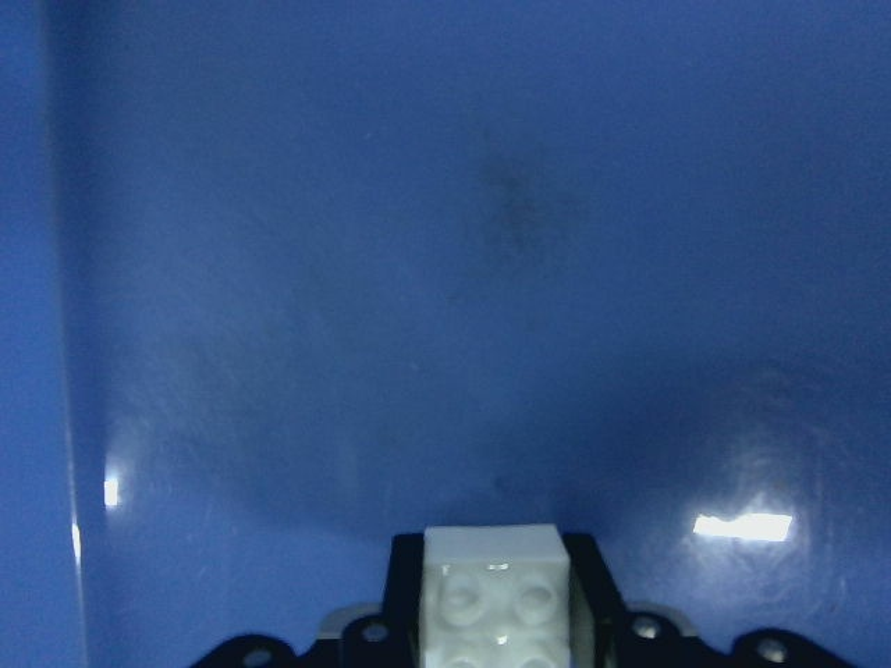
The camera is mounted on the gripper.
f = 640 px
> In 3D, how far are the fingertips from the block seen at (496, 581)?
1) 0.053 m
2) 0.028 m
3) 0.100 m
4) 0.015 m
2
